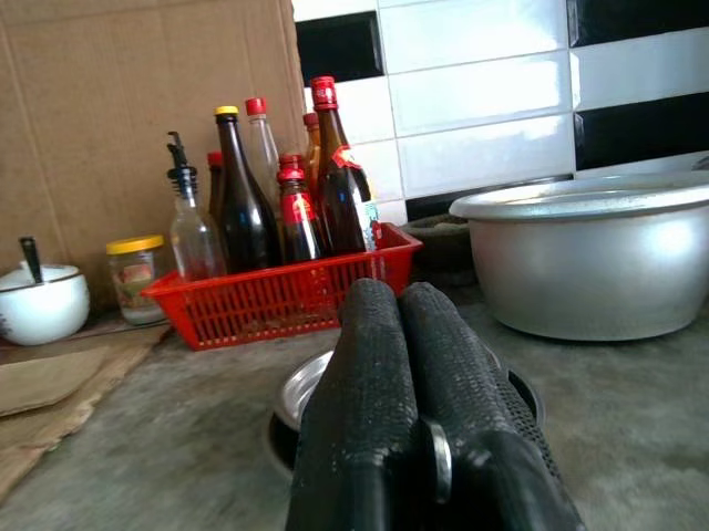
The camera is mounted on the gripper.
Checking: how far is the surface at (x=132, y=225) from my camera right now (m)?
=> 0.678 m
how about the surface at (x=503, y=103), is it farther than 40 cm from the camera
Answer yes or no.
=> Yes
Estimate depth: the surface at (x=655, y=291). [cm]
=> 33.9 cm
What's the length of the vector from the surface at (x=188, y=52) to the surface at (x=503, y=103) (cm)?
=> 47.4 cm
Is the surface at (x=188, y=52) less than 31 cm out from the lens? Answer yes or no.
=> No
